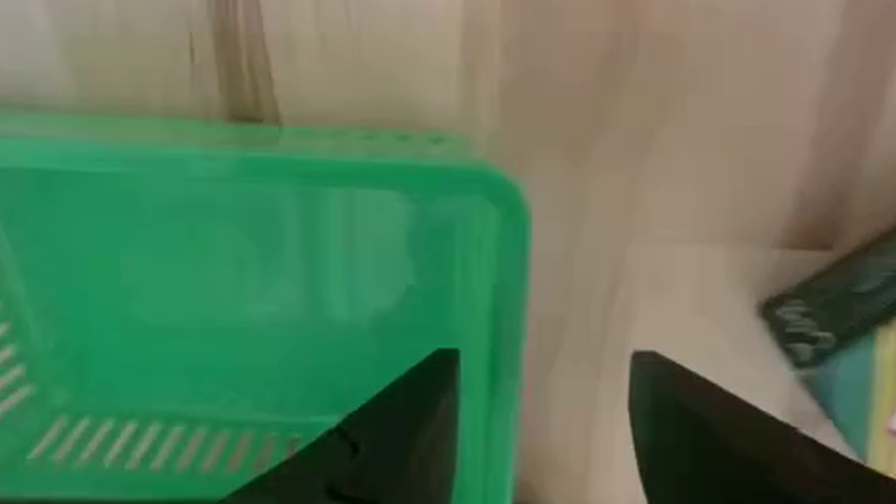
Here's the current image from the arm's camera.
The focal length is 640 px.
side shift to align with the basket near column 165, row 283: 10 cm to the left
the basket near column 165, row 283 forward distance from tips along the approach axis: 6 cm
